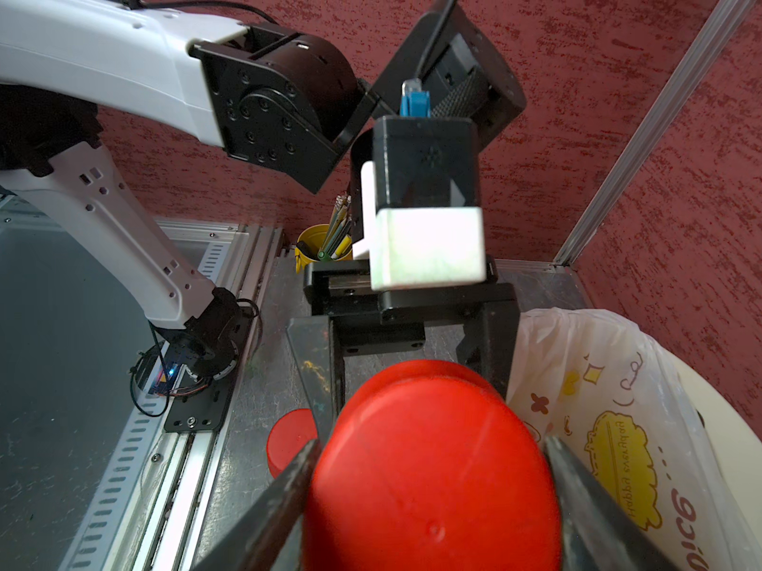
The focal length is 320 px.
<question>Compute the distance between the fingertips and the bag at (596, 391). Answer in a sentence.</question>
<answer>The distance separating the bag from the fingertips is 30.2 cm.</answer>
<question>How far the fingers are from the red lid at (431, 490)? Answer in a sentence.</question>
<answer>The distance from the fingertips to the red lid at (431, 490) is 2.2 cm.</answer>
